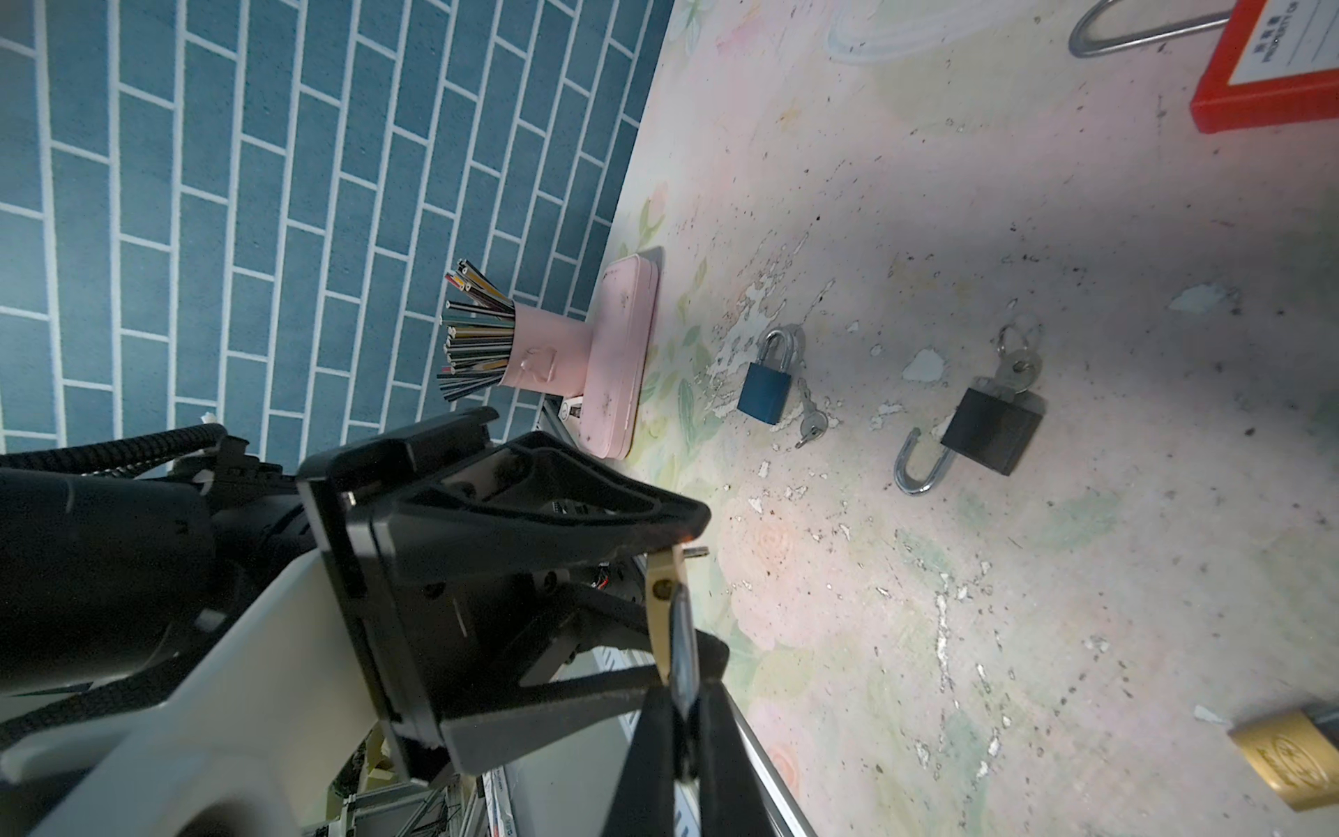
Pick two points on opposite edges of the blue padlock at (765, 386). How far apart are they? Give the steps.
Actual span ≈ 6.3 cm
Opposite edges: (756, 418), (783, 330)
Span in the image = √((783 − 756)² + (418 − 330)²) = 92 px
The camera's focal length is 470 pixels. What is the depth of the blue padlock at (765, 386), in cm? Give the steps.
Distance = focal length × actual span / span in the image = 470 × 6.3 / 92 = 32.2 cm
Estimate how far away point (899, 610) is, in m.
0.250
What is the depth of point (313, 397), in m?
0.599
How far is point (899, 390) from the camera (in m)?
0.264
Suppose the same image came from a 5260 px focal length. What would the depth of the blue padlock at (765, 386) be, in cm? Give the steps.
Distance = focal length × actual span / span in the image = 5260 × 6.3 / 92 = 360.2 cm
